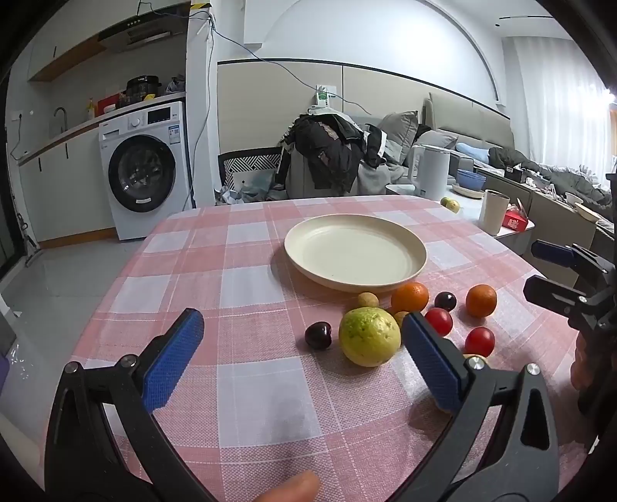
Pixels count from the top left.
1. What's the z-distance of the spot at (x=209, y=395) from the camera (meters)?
0.14 metres
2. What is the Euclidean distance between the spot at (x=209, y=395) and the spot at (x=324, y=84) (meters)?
2.30 metres
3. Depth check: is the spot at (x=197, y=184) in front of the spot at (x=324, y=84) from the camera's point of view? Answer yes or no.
Yes
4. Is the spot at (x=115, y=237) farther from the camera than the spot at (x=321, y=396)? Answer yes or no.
Yes
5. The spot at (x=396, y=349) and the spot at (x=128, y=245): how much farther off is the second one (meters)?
1.20 metres
